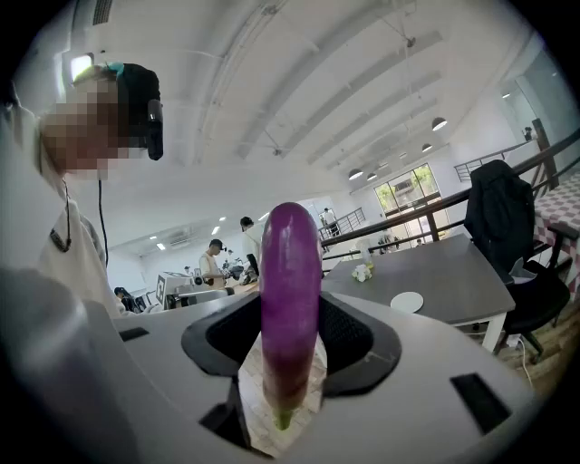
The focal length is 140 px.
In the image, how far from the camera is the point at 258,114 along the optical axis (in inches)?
86.36

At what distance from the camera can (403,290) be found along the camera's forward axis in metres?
0.572

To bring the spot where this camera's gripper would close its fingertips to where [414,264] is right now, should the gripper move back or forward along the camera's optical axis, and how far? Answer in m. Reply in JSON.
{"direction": "forward", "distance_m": 0.610}

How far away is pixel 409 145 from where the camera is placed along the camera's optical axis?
13.909ft

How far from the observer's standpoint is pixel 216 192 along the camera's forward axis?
2.754 meters

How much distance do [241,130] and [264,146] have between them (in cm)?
62.6

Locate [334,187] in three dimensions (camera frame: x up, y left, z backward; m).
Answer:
(1.835, -1.887, -5.726)

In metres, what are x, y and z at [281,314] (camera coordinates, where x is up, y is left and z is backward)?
(-0.057, 0.007, -0.082)

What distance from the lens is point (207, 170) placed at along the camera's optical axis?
262.1 cm

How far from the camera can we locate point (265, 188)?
11.880ft

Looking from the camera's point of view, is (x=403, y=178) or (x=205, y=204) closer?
(x=205, y=204)

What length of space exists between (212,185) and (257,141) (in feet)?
4.922

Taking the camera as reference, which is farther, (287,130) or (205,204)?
(287,130)

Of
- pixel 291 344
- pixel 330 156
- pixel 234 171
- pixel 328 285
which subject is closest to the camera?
pixel 291 344

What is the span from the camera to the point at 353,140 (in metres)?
4.081

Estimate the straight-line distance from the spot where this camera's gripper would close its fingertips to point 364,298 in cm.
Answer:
80.6

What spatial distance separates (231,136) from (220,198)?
53.80 inches

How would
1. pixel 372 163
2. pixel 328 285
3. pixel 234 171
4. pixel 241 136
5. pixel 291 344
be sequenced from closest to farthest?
1. pixel 291 344
2. pixel 328 285
3. pixel 241 136
4. pixel 234 171
5. pixel 372 163

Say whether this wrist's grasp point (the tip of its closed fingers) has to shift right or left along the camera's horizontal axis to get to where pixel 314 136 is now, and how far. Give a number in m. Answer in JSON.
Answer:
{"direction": "right", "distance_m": 0.666}

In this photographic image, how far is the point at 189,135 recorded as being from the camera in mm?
1668

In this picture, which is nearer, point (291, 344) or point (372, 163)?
point (291, 344)

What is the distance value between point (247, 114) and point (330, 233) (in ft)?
15.897

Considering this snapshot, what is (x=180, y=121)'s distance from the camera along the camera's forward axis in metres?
1.384

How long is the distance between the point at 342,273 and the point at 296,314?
3.974 ft

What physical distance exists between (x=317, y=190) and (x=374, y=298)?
4.738m

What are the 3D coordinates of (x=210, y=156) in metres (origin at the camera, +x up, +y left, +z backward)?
(1.623, 1.805, -2.597)

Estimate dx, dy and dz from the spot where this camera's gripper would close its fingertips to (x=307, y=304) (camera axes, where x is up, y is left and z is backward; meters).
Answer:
(0.003, -0.018, 0.022)
